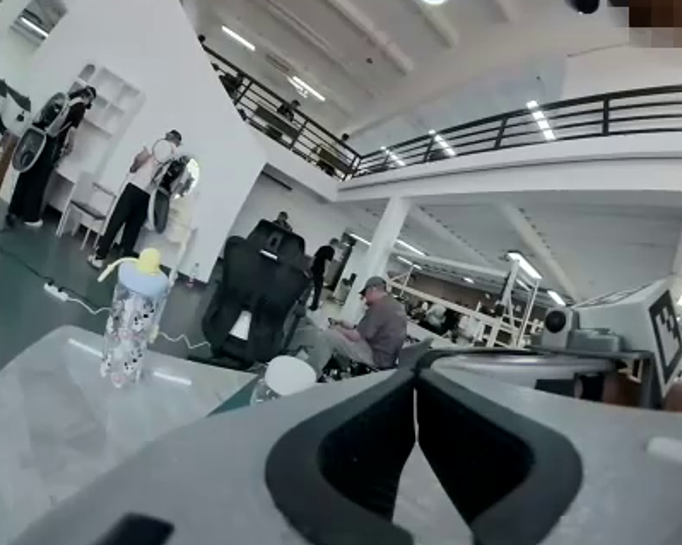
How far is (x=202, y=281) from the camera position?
3675mm

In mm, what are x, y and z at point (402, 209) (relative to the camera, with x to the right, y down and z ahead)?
(886, -938, 3659)

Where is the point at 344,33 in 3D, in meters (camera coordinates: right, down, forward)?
(-0.299, -5.862, 4.964)

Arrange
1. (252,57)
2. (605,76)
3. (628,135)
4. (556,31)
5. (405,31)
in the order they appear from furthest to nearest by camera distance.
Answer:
(252,57), (405,31), (556,31), (605,76), (628,135)

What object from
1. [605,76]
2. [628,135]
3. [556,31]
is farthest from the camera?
[556,31]

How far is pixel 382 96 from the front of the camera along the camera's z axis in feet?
20.627

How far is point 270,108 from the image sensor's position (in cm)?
525.2

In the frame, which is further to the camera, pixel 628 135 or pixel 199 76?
pixel 199 76

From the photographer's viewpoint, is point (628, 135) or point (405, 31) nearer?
point (628, 135)

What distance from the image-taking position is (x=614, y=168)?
119.8cm

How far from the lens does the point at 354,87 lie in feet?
22.270

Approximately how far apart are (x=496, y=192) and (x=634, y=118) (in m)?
1.657

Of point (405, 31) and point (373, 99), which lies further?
point (373, 99)

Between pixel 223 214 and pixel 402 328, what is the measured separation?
291.5 cm

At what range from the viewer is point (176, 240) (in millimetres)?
3290

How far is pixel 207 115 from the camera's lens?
3219 mm

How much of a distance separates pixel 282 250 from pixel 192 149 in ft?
9.486

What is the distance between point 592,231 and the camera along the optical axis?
2255 millimetres

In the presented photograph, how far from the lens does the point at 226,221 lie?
3.648 meters

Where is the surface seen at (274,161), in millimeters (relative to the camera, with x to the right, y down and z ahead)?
(-1419, -2190, 5046)

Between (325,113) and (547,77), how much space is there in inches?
261.37

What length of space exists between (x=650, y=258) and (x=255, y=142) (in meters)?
5.967

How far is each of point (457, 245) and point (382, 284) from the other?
3.301 metres
